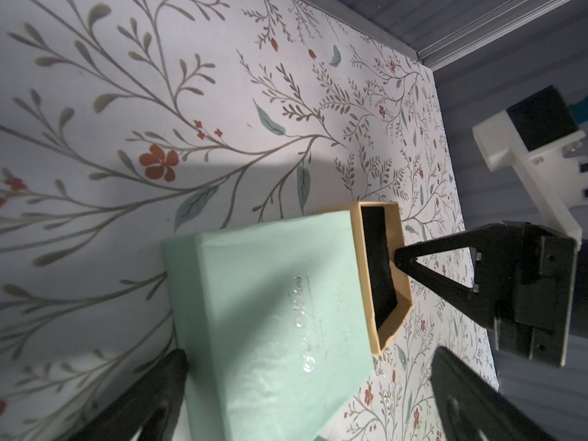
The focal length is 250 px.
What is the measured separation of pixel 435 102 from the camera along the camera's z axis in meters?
0.48

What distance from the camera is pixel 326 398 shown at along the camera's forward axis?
105 millimetres

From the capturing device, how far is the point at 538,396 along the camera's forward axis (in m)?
0.56

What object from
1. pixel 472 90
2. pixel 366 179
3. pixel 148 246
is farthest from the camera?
pixel 472 90

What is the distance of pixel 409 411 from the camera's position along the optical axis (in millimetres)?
246

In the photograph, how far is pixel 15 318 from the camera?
0.08 metres

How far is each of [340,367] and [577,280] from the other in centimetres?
13.7

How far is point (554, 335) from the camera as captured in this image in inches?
4.59

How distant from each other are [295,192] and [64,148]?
0.11 metres

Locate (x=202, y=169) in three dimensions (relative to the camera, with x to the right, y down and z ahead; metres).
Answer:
(-0.045, -0.024, 0.126)

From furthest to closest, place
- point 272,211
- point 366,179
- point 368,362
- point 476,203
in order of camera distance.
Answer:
1. point 476,203
2. point 366,179
3. point 272,211
4. point 368,362

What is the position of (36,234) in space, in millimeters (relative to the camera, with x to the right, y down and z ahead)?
(-83, 4, 84)

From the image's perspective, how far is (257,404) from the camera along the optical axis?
0.08 m

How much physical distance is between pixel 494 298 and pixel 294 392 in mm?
140

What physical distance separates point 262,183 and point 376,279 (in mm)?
109

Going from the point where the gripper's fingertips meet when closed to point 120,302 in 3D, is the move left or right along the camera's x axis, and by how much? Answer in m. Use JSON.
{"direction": "left", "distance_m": 0.071}

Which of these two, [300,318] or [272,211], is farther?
[272,211]

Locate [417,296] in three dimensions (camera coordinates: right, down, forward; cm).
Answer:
(15.2, 8.7, 29.6)

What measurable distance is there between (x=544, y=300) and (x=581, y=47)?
0.54 m

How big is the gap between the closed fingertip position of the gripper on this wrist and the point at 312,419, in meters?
0.02

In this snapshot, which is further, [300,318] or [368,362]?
[368,362]

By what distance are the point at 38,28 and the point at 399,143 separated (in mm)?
321

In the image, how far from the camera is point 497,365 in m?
0.60

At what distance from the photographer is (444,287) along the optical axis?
179 mm

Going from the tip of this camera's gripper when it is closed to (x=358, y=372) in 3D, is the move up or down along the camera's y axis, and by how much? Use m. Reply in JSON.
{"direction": "down", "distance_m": 0.021}

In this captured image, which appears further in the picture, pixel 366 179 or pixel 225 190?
pixel 366 179

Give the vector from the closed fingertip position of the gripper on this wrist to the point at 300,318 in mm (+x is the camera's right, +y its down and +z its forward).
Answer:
(-3, -13, 6)
